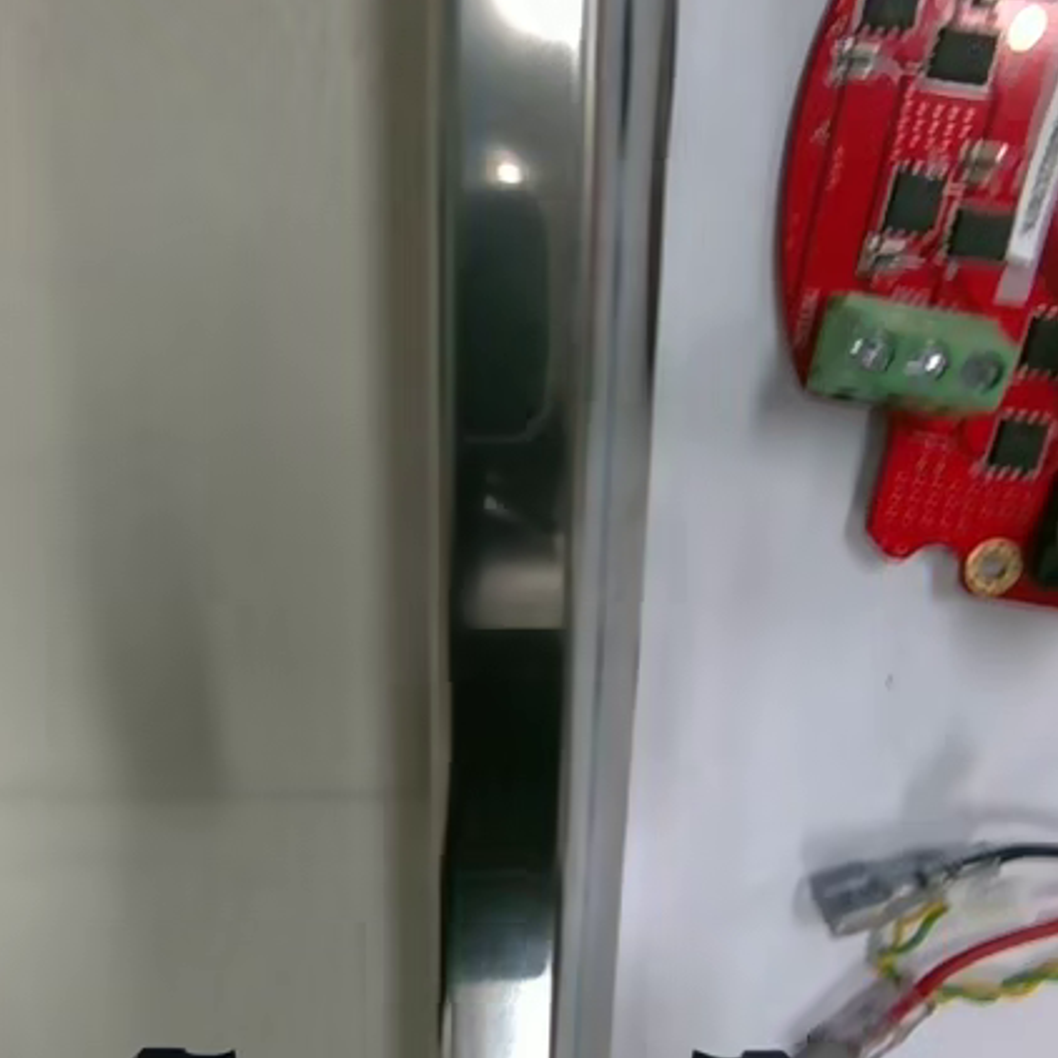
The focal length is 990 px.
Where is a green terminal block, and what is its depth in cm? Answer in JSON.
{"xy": [856, 347], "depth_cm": 10.5}
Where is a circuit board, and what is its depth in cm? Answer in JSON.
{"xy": [936, 214], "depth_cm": 10.3}
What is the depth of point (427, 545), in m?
0.116
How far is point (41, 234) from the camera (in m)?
0.104
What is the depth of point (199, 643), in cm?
12.0
